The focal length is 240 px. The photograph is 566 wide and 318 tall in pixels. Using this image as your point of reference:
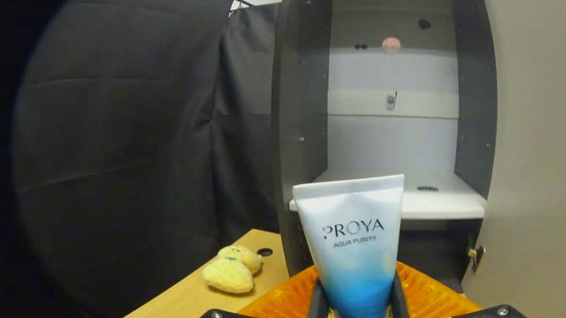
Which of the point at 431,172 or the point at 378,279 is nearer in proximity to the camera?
the point at 378,279

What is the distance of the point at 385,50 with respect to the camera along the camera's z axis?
496 mm

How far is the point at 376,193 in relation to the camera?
0.093 metres

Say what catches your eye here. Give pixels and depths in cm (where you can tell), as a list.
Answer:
- white-to-blue cosmetic tube [354,239]: 9.3 cm
- small yellow plush toy [231,270]: 51.5 cm
- wooden table [196,305]: 45.6 cm
- dark grey cabinet [302,71]: 40.8 cm
- white shelf [452,199]

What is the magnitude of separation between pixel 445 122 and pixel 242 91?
0.795 m

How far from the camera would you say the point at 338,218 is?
9.4 centimetres

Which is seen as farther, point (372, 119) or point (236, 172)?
point (236, 172)

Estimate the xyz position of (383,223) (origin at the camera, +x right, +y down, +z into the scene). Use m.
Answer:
(0.041, 0.032, 0.092)

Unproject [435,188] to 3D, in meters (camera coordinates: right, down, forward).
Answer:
(0.284, 0.068, 0.384)

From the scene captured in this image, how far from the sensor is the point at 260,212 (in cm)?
99.8

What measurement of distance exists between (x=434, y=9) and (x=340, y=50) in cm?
29.2

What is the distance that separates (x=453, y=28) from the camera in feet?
1.340

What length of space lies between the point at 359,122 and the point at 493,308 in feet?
1.770

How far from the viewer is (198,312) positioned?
0.428m

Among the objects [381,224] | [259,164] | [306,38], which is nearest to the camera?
[381,224]

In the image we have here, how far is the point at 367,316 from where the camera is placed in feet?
0.318

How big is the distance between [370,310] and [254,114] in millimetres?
942

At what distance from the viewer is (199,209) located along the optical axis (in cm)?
97.7
